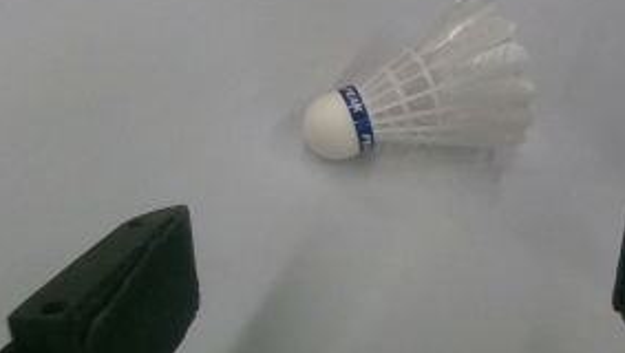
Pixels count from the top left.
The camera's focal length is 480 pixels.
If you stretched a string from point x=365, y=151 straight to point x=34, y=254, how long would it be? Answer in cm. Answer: Around 11.5 centimeters.
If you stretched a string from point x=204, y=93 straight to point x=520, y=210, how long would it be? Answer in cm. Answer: Around 13.8 centimeters.
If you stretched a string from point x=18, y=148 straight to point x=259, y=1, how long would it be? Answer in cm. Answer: Around 12.4 centimeters.
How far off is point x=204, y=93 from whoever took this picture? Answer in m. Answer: It's about 0.201 meters away.
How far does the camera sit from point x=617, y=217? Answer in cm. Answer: 19.7 centimeters or so.
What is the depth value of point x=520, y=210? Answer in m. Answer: Roughly 0.192 meters.
